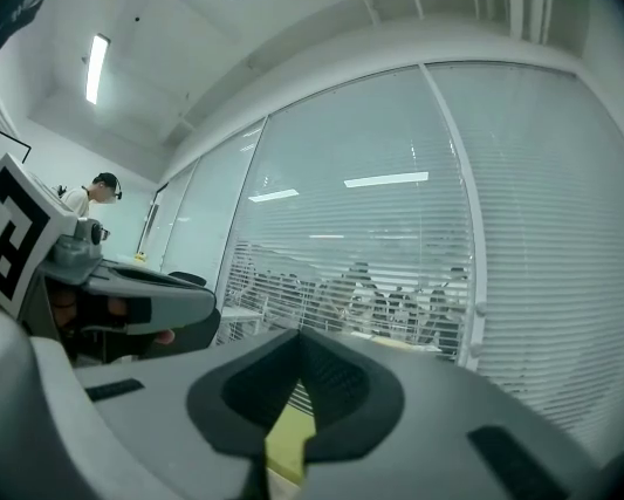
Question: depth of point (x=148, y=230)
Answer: 235.0 cm

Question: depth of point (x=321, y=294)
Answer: 59.7 cm

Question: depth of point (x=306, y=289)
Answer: 63.0 cm

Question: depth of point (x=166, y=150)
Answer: 266.7 cm

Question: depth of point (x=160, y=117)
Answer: 193.6 cm

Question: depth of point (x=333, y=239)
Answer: 62.4 cm

